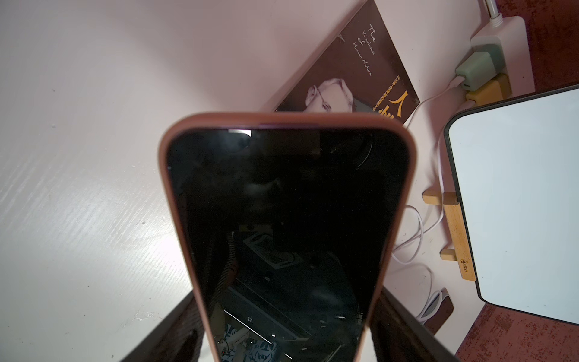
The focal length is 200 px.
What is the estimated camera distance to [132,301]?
0.687 ft

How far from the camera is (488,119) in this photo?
0.233 m

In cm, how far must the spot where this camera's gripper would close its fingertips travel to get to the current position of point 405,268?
38.3

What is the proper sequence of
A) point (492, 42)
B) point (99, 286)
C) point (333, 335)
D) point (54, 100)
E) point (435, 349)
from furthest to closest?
point (492, 42), point (99, 286), point (54, 100), point (333, 335), point (435, 349)

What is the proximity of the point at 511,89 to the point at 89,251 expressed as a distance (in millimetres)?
576

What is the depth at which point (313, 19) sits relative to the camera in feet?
0.719

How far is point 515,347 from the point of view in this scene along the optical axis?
21.38 inches

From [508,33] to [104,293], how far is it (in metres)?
0.571

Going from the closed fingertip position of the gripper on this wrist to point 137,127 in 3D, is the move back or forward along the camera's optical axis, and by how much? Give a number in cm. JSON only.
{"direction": "forward", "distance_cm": 8.5}

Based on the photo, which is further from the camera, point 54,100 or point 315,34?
point 315,34

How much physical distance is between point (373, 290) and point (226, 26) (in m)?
0.226

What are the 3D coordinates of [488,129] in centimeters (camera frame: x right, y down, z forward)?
(23.7, -5.6, 23.9)

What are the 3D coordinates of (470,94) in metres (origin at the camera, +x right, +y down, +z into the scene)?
(0.298, -0.129, 0.329)

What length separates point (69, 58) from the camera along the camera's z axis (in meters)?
0.156

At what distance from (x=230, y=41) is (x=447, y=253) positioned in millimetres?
511

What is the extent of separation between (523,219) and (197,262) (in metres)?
0.418

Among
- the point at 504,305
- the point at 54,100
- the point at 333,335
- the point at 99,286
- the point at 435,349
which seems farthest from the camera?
the point at 504,305

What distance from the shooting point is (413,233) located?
0.372 m

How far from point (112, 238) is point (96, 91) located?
0.122 meters

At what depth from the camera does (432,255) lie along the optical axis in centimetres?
41.3

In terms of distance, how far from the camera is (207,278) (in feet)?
0.256

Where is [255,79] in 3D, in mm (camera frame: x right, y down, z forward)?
(-33, -96, 209)

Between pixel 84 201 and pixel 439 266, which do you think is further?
pixel 439 266

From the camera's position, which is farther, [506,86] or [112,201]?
[506,86]

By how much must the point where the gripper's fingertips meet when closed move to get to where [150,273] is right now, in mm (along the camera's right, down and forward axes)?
(-142, 40, 115)

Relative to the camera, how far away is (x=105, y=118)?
17.1 cm

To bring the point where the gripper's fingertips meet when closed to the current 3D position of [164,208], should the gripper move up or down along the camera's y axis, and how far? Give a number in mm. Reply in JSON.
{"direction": "up", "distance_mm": 23}
